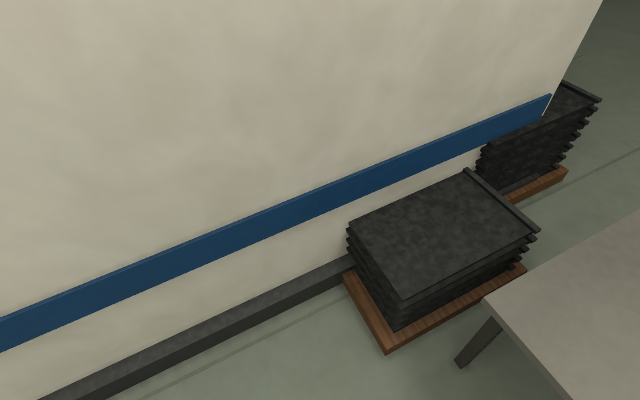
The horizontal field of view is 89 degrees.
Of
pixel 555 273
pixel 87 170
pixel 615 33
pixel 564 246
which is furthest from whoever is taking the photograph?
pixel 615 33

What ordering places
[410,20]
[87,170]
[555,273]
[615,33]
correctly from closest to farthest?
1. [87,170]
2. [410,20]
3. [555,273]
4. [615,33]

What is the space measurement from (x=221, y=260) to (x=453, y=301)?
4.722 feet

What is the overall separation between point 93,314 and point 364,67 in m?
1.681

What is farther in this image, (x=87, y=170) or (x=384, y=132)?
(x=384, y=132)

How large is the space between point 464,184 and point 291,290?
132.9 centimetres

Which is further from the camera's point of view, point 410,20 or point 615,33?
point 615,33

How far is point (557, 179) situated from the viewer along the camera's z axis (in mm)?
2702

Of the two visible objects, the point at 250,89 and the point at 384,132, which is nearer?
the point at 250,89

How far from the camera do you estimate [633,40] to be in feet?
13.775

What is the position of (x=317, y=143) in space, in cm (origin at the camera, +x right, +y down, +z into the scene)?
(-1.1, -25.3, 145.1)

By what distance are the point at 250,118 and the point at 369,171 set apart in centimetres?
74.3

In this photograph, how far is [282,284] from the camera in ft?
7.097

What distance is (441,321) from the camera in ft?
6.665

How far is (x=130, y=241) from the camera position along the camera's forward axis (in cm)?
135.9

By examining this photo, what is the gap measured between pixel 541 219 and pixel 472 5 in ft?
6.265

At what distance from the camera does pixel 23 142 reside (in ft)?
3.093

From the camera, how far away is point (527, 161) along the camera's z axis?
2394mm

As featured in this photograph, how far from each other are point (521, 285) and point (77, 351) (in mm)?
2172

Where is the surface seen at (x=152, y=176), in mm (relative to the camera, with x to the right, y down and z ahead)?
(-619, -87, 1200)

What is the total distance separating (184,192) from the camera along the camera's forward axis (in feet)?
4.306

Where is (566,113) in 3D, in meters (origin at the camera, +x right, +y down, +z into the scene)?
(1.647, -0.578, 2.170)

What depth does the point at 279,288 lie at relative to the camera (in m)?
2.146
